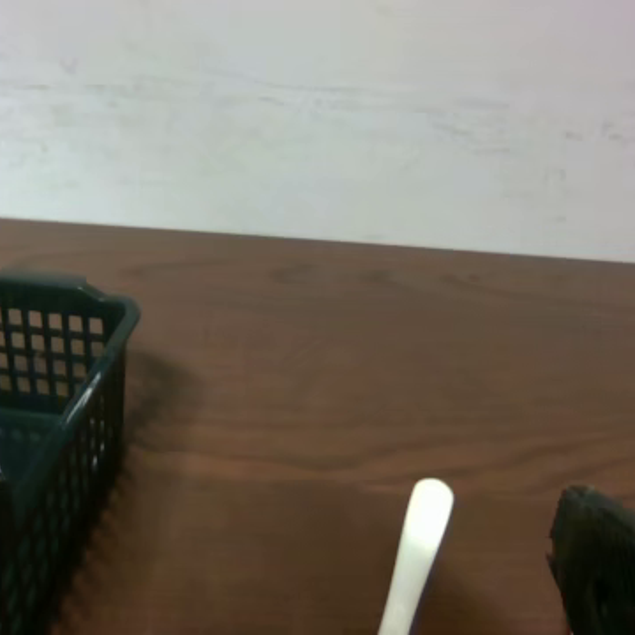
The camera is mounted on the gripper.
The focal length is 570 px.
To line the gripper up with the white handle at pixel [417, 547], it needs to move 6.7 cm right.
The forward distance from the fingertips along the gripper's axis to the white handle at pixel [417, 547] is 13.6 cm.
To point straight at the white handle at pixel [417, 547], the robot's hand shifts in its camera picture down.
